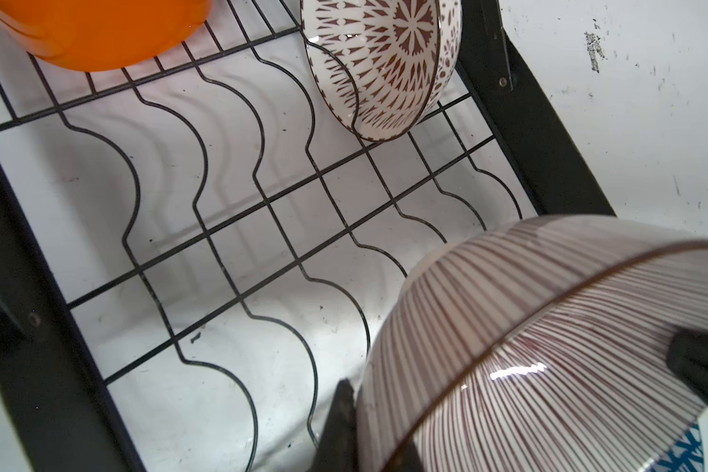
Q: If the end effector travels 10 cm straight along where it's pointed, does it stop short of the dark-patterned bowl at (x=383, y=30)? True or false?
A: true
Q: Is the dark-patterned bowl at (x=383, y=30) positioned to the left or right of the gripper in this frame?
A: right
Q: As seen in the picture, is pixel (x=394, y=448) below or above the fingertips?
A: below
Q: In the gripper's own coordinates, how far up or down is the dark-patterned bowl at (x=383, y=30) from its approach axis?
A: up: 9.2 cm
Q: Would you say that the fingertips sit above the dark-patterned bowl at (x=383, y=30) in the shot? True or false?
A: false
